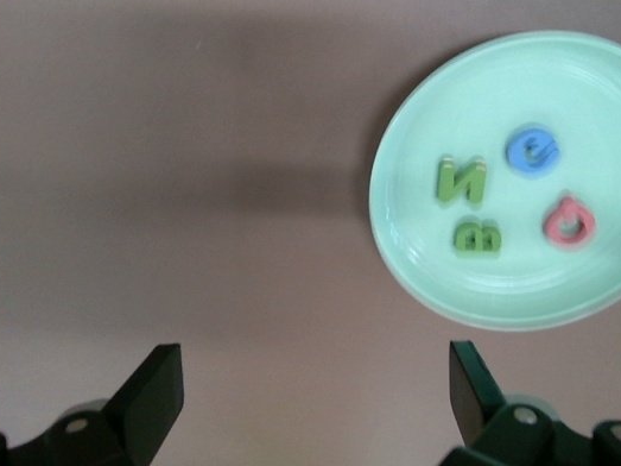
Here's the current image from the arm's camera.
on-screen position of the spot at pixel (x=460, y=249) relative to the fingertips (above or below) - Above.
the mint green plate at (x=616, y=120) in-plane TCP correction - 7 inches to the right / 3 inches up.
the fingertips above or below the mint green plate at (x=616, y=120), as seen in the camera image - Below.
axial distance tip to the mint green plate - 5 inches.
